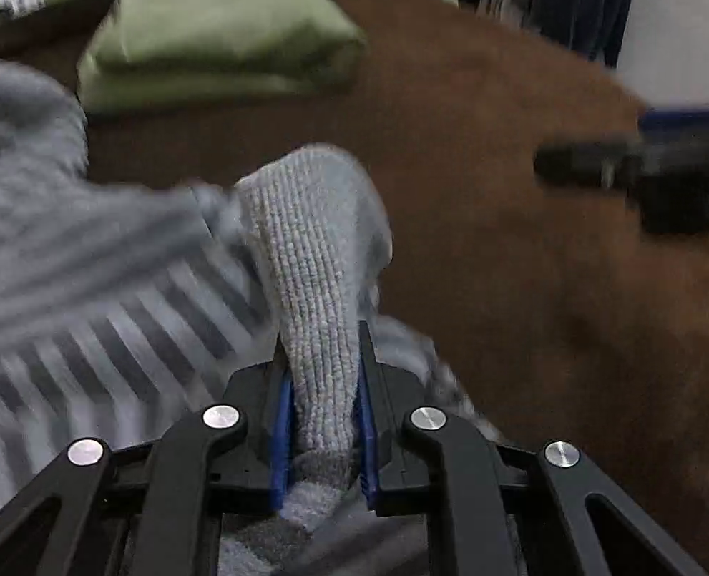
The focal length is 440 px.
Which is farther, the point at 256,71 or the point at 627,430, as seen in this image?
the point at 256,71

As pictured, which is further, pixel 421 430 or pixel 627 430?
pixel 627 430

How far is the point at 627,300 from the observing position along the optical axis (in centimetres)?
22.3

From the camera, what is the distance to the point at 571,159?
0.437 ft

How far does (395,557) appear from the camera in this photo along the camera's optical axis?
0.410 feet

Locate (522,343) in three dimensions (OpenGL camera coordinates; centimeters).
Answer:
(8.2, -2.9, -20.4)

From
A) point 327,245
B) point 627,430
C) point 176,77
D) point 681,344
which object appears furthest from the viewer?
point 176,77

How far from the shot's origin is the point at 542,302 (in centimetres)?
22.2

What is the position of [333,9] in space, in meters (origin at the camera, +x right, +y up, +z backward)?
(-0.016, 0.259, -0.353)

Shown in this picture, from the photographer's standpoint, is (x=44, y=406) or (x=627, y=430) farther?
(x=627, y=430)

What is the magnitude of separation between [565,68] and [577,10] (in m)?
0.640

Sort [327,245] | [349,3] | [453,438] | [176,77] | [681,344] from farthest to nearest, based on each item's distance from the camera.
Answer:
[349,3]
[176,77]
[681,344]
[327,245]
[453,438]

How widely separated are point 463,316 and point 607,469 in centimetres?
10.5

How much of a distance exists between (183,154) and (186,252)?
140 mm

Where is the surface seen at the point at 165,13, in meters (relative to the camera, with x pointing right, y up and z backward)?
(-0.183, 0.265, -0.340)

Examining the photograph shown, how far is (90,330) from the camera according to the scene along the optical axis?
0.164 m

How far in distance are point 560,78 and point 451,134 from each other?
9.12 inches

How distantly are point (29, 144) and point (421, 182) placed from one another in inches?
12.11

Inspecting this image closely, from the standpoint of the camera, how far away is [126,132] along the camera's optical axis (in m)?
0.311

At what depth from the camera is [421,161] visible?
1.011 feet

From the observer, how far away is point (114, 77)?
0.979 feet

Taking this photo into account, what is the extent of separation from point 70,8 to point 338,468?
26.20 inches

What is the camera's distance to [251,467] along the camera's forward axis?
0.237 feet
